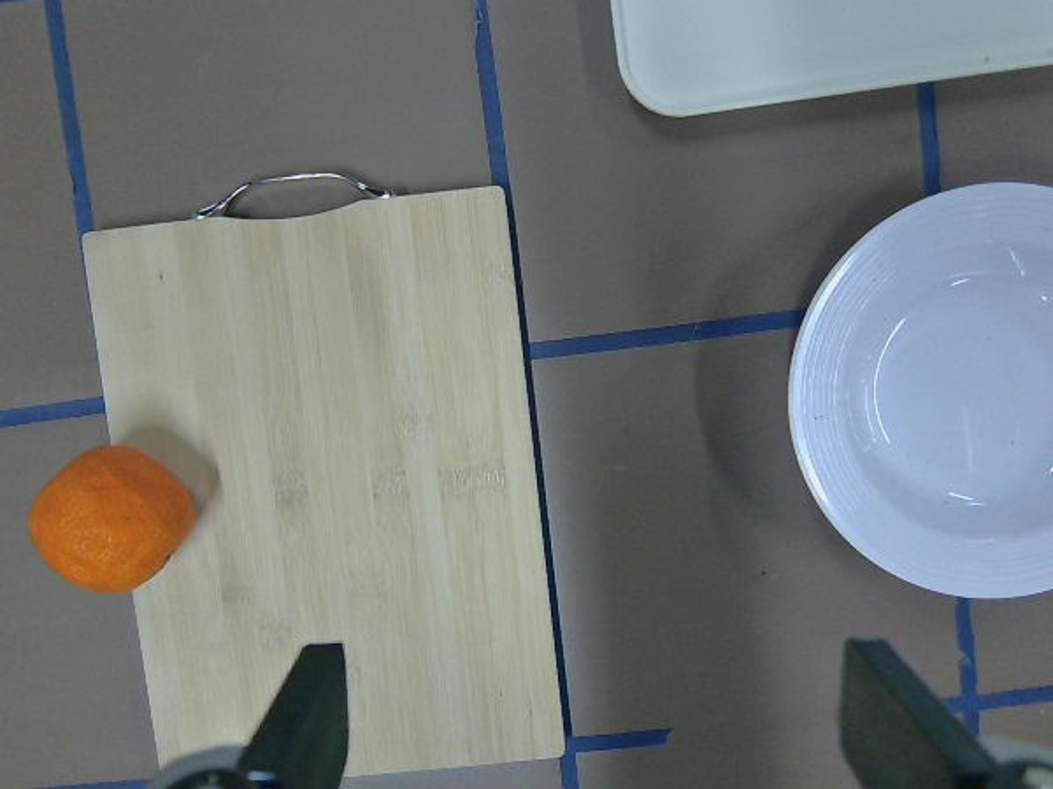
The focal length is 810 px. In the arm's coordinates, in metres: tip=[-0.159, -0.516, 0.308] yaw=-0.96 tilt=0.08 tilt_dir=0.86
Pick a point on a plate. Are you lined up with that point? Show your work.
Plate: pixel (952, 388)
Where the gripper would land: (561, 449)
Gap right in the image ~ 0.220 m
Gap up in the image ~ 0.033 m
Image right, in the arm's axes = (cos(yaw), sin(yaw)) = (cos(-0.96), sin(-0.96)) = (0.574, -0.819)
Image up, in the arm's axes = (-sin(yaw), cos(yaw)) = (0.819, 0.574)
Move = gap right * image right + gap up * image up = 0.220 * (0.574, -0.819) + 0.033 * (0.819, 0.574) = (0.153, -0.161) m
Goal = tip + move = (-0.159, -0.516) + (0.153, -0.161) = (-0.006, -0.677) m
Distance to move = sqrt(0.153**2 + (-0.161)**2) = 0.222 m
Lined up (within 0.02 m)? 0.222 >= 0.02, so no
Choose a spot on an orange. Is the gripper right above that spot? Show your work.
Orange: pixel (113, 518)
Where the gripper would land: (561, 449)
Gap right in the image ~ -0.230 m
Gap up in the image ~ -0.023 m
Image right, in the arm's axes = (cos(yaw), sin(yaw)) = (cos(-0.96), sin(-0.96)) = (0.574, -0.819)
Image up, in the arm's axes = (-sin(yaw), cos(yaw)) = (0.819, 0.574)
Move = gap right * image right + gap up * image up = -0.230 * (0.574, -0.819) + (-0.023) * (0.819, 0.574) = (-0.151, 0.175) m
Goal = tip + move = (-0.159, -0.516) + (-0.151, 0.175) = (-0.310, -0.341) m
Distance to move = sqrt((-0.151)**2 + 0.175**2) = 0.231 m
Lined up (within 0.02 m)? 0.231 >= 0.02, so no
